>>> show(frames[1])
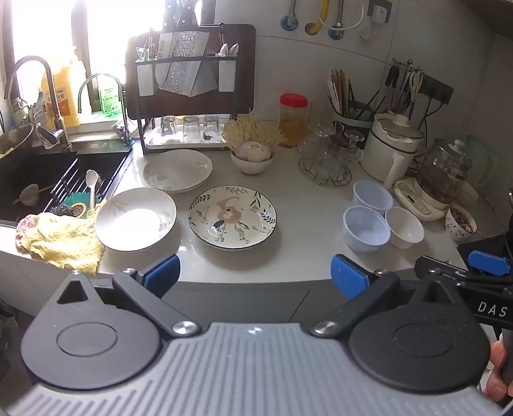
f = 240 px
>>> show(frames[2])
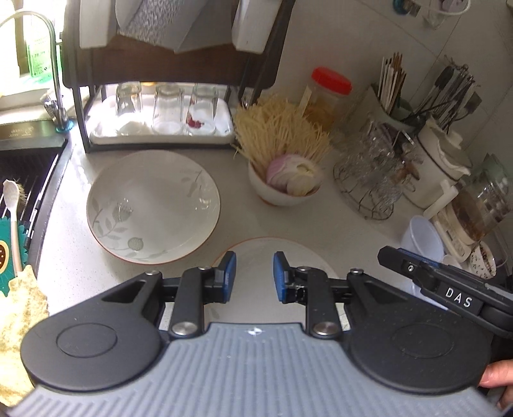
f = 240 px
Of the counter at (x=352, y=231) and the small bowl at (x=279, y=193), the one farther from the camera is the counter.
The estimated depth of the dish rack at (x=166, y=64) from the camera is 345 millimeters.
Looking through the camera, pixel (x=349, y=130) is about 565 millimeters away.
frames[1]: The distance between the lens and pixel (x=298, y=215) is 562 millimeters.
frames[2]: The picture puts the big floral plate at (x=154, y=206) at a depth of 323 millimeters.
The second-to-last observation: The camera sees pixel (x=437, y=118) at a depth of 838 millimeters.
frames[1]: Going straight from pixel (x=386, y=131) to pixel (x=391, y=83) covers 258 millimeters.
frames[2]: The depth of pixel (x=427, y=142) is 468 millimeters.
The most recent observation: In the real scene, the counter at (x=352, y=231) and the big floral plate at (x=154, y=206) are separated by 339 millimeters, point to point.
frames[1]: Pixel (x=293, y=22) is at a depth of 594 millimeters.
